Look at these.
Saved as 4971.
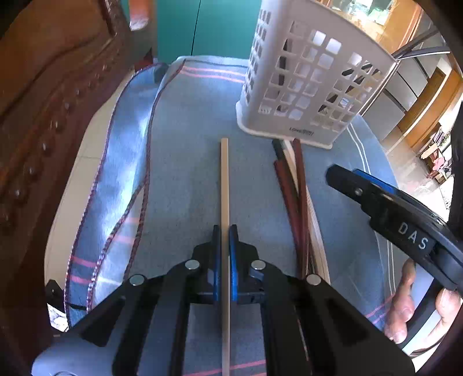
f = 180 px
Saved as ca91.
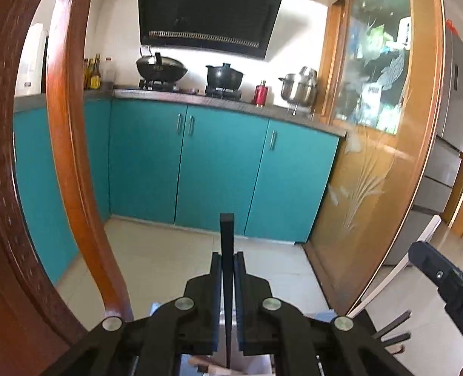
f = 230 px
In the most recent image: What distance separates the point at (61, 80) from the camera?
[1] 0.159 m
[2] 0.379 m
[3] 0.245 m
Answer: 1
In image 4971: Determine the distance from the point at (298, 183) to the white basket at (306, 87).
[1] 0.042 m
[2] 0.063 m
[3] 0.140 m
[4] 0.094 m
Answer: 4
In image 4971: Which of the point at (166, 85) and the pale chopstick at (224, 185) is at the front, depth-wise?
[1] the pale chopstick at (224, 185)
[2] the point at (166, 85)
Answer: 1
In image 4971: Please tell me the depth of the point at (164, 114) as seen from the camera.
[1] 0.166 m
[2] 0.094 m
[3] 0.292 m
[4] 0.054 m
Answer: 1
